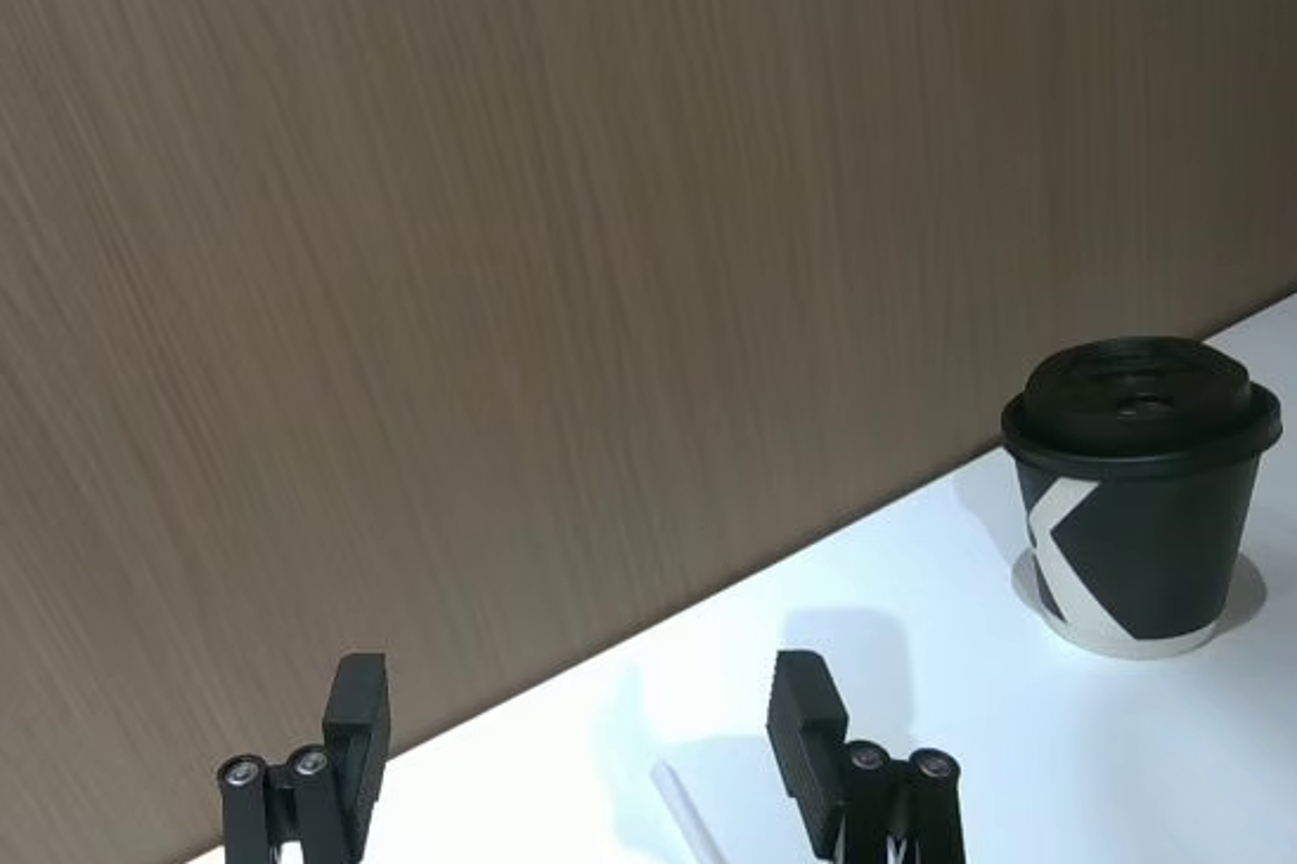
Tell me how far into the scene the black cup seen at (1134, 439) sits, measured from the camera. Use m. It's roughly 0.321 m from the lens.
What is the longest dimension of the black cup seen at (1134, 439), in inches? Around 4.9 in, longest side.
